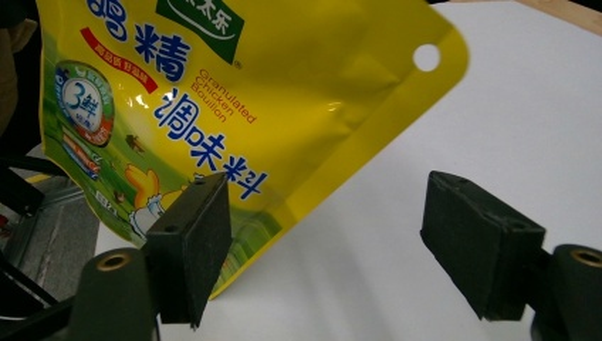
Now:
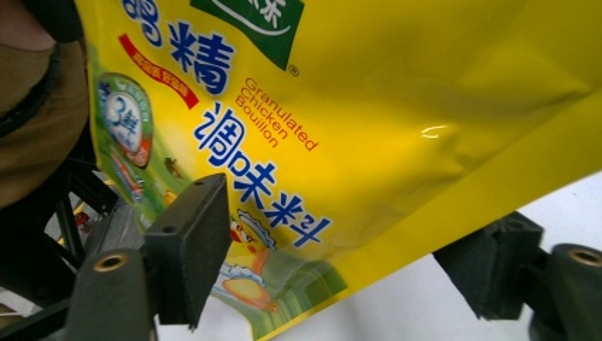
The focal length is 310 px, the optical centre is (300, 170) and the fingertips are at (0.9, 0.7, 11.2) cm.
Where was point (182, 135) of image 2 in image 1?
[143, 115]
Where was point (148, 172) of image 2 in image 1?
[108, 149]
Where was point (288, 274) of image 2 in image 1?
[237, 227]
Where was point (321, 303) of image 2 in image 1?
[262, 247]
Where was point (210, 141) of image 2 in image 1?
[169, 119]
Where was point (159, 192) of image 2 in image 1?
[120, 167]
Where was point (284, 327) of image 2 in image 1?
[233, 278]
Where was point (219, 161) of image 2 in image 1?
[177, 135]
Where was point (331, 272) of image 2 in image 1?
[269, 218]
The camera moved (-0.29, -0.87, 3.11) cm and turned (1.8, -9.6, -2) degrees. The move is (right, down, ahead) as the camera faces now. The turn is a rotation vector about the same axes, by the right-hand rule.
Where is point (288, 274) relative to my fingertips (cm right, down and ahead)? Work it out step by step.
Match in image 1: (237, 227)
Lens distortion: small
Without the rotation = (237, 227) rotated by (-1.8, 9.6, 2) degrees = (287, 235)
Disparity in y = 235 - 274 = -39 px
Pixels from centre = 235 - 170 = 65 px
Depth = (focal length × move down - pixels from centre × move ahead) / disparity = (310 × (-0.87) - 65 × 3.11) / (-39) = (-269.7 - 202.15) / (-39) = -471.85 / (-39) = 12.1 cm
Right of the camera = (x - centre x) × depth / focal length = (288 - 300) × 12.1 / 310 = -0.5 cm
Down from the camera = (y - centre y) × depth / focal length = (274 - 170) × 12.1 / 310 = 4.1 cm
From the fingertips = (right, down, depth) - fingertips = (-0.5, 4.1, 12.1) - (0.9, 0.7, 11.2) = (-1.4, 3.4, 0.9) cm
Would closing now pinch that exact spot? no
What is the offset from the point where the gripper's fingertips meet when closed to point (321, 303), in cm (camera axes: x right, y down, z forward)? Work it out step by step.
Match in image 1: (262, 247)
Lens distortion: small
Without the rotation = (262, 247) rotated by (-1.8, 9.6, 2) degrees = (311, 256)
Disparity in y = 256 - 303 = -47 px
Pixels from centre = 256 - 170 = 86 px
Depth = (focal length × move down - pixels from centre × move ahead) / disparity = (310 × (-0.87) - 86 × 3.11) / (-47) = (-269.7 - 267.46) / (-47) = -537.16 / (-47) = 11.4 cm
Right of the camera = (x - centre x) × depth / focal length = (321 - 300) × 11.4 / 310 = 0.8 cm
Down from the camera = (y - centre y) × depth / focal length = (303 - 170) × 11.4 / 310 = 4.9 cm
From the fingertips = (right, down, depth) - fingertips = (0.8, 4.9, 11.4) - (0.9, 0.7, 11.2) = (-0.1, 4.2, 0.2) cm
Would closing now pinch that exact spot? no
